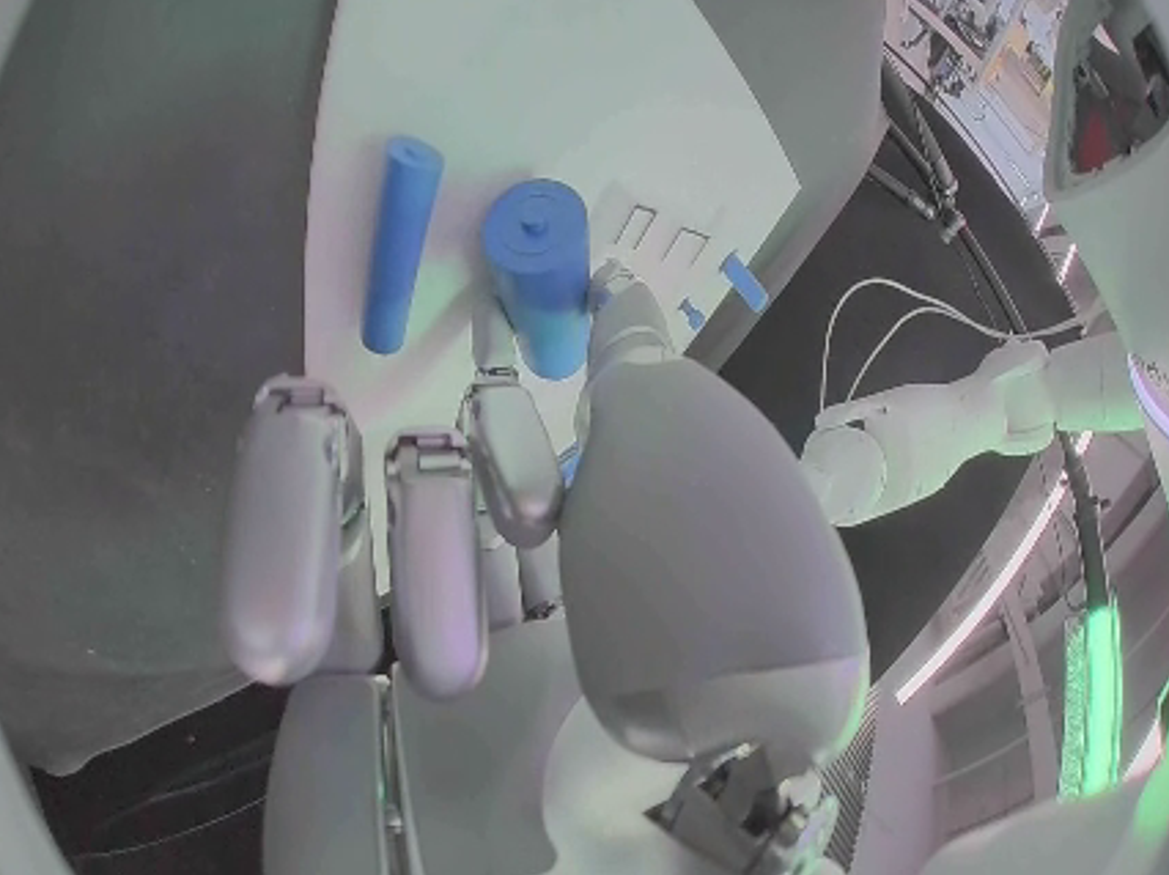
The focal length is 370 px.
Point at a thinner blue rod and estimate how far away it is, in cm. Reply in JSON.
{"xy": [399, 240], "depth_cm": 8.1}
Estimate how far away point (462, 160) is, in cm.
9.4
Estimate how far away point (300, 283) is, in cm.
8.6
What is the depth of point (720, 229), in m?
0.25
